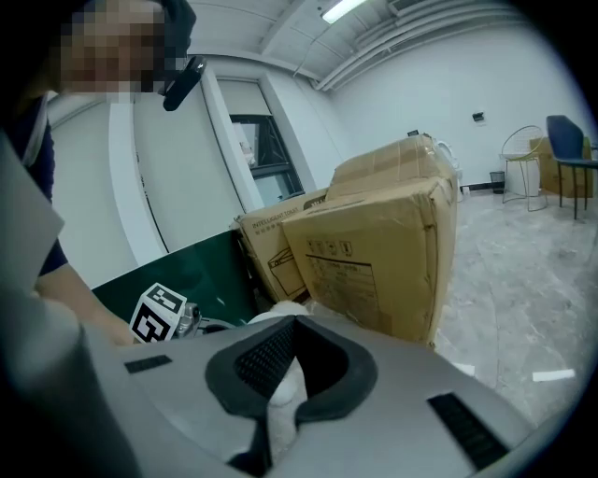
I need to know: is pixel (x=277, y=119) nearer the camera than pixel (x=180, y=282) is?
No

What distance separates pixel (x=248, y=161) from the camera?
149.9 cm

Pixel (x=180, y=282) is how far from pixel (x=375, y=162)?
93.8 cm

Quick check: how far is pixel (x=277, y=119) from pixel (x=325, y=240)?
195.7 cm

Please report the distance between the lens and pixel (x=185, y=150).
92.5 cm

